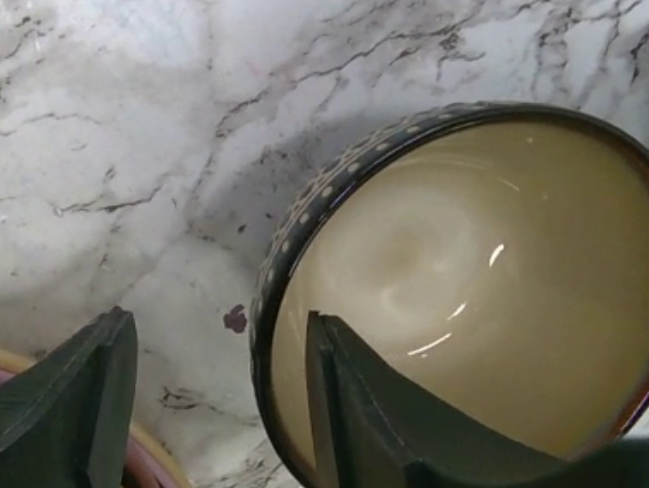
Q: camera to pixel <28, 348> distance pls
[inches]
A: roughly 7.6 inches
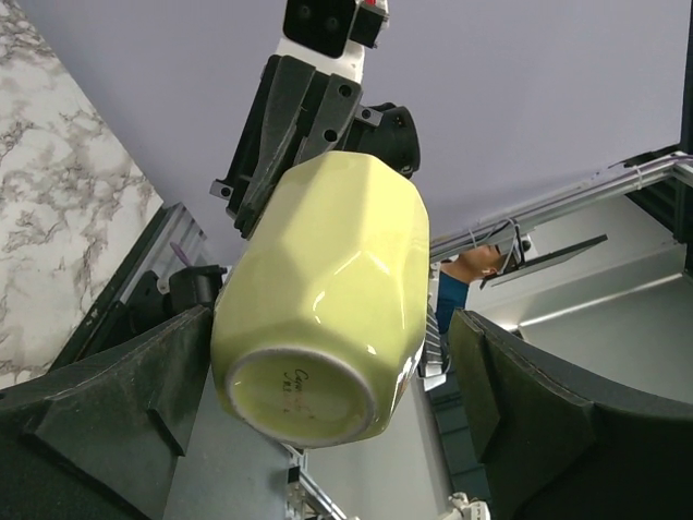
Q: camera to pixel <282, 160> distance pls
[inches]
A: roughly 9.4 inches
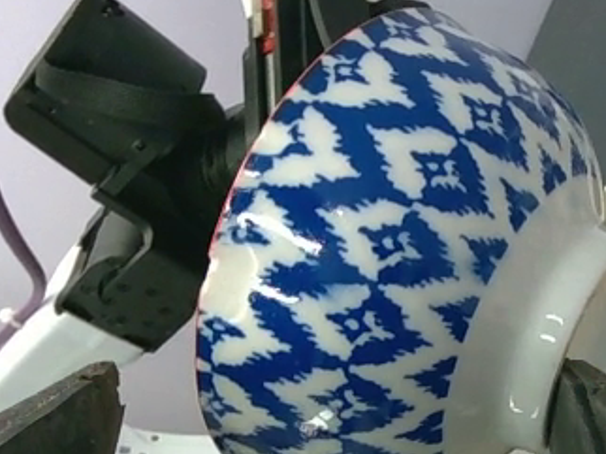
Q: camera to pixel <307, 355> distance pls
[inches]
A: roughly 4.9 inches
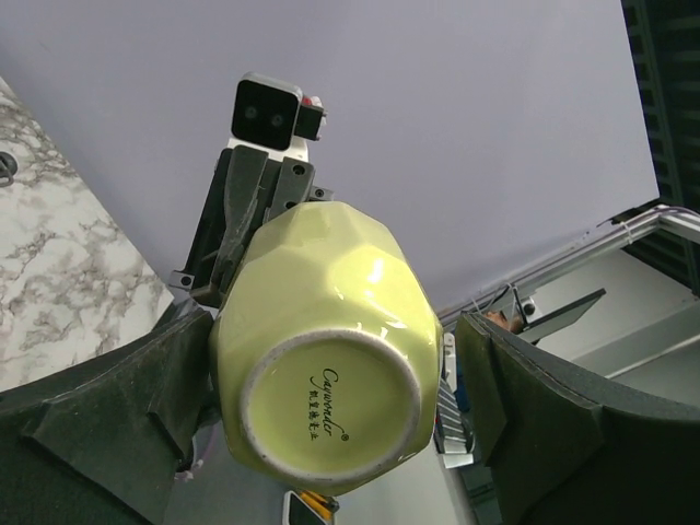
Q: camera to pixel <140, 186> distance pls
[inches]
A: roughly 30.8 inches
